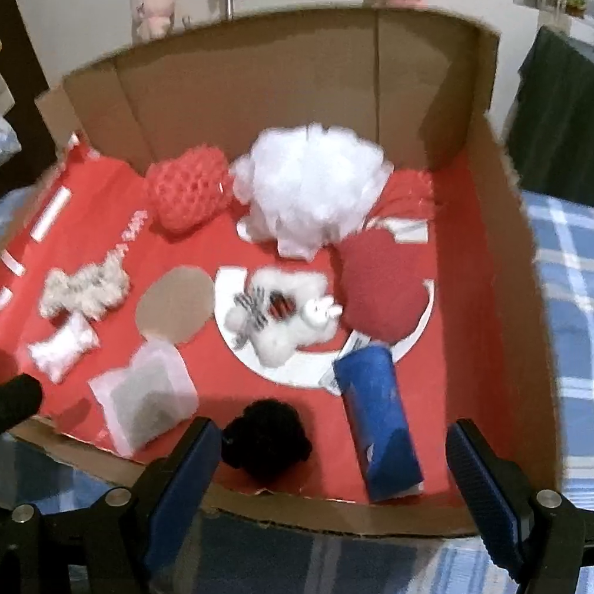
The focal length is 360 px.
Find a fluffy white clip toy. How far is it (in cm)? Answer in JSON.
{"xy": [96, 288], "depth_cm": 20.7}
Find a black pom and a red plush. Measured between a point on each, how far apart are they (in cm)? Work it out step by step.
Black pom: pixel (263, 442), depth ≈ 15.0 cm
Red plush: pixel (384, 291), depth ≈ 18.4 cm
Gap in the image plane ≈ 8.9 cm
Depth gap = 18.4 − 15.0 = 3.4 cm
Distance = √(gap in the image plane² + depth gap²) = √(8.9² + 3.4²) = 9.5 cm
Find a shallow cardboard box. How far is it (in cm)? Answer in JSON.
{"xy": [407, 78], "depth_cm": 20.8}
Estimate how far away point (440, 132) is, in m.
0.24
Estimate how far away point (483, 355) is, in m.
0.17
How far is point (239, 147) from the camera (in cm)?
27.9
